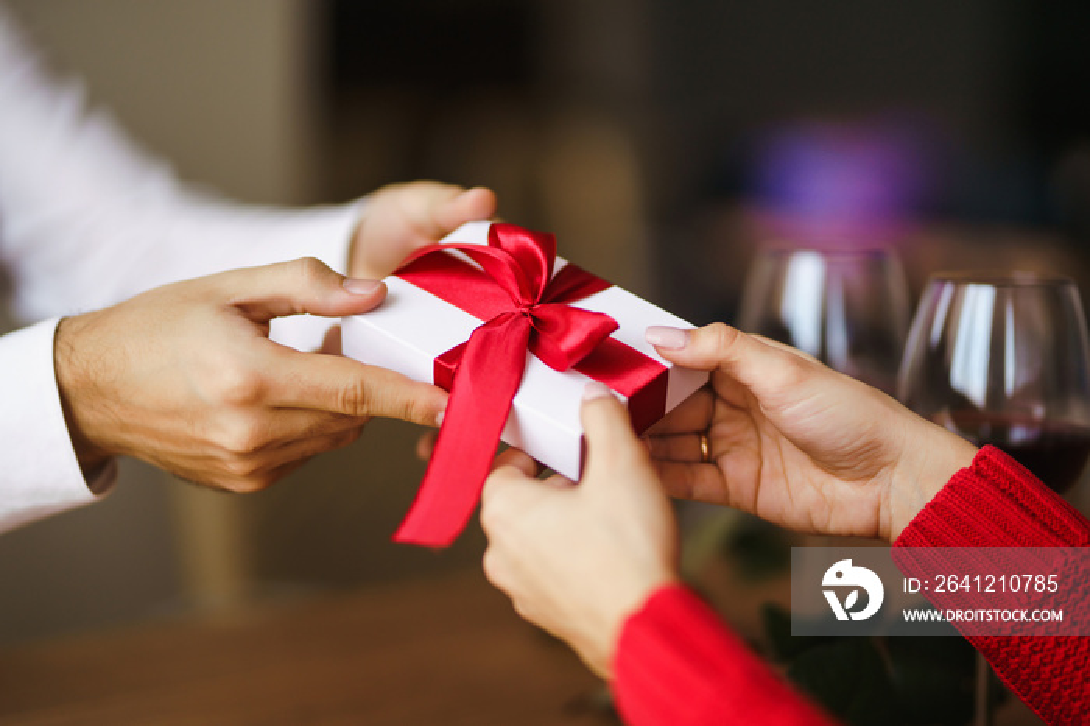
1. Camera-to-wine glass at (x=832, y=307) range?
59.5 cm.
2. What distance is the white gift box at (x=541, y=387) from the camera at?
46.4 cm.
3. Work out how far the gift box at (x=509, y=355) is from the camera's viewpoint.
46.7 cm.
